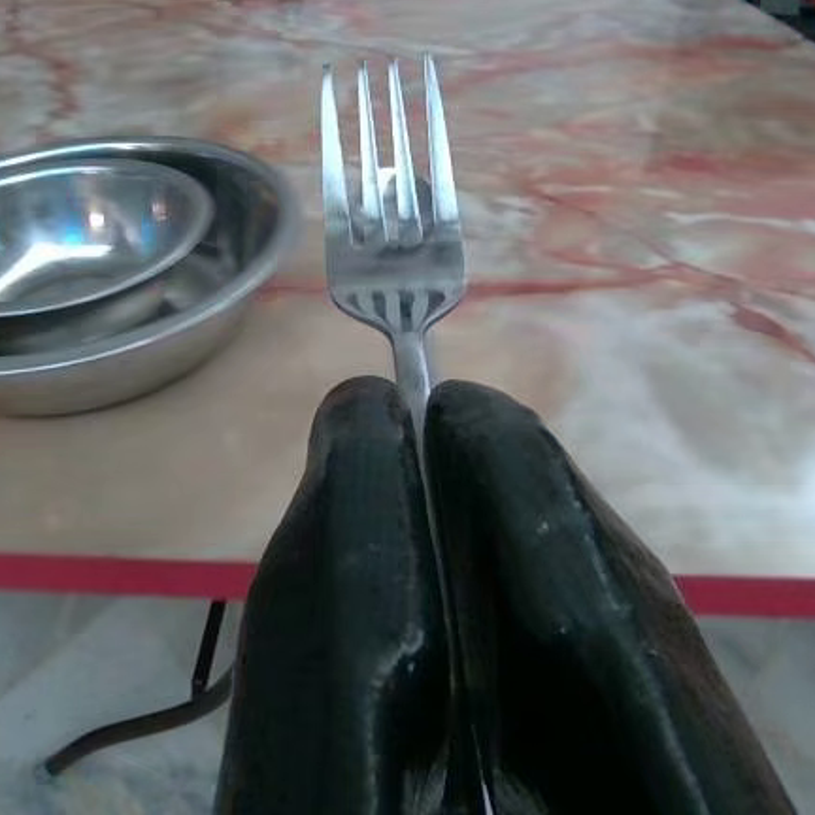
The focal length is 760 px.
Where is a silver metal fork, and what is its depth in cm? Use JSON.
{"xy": [395, 244], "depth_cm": 13.1}
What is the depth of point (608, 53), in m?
0.55
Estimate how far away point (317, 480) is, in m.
0.07
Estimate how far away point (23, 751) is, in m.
0.83
